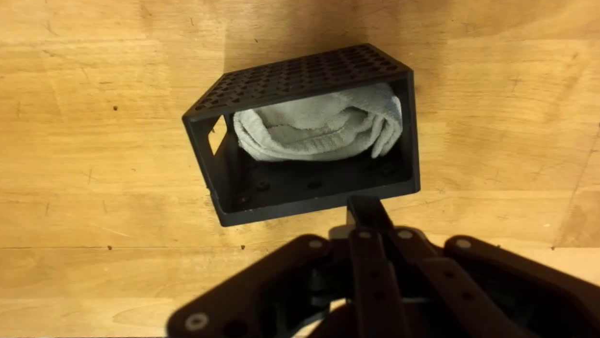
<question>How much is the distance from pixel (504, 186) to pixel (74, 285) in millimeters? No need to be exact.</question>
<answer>518 millimeters.</answer>
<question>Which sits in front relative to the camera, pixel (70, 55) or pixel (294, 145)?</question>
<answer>Pixel (294, 145).</answer>
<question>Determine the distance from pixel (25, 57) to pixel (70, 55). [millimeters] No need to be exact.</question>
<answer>40 millimeters.</answer>
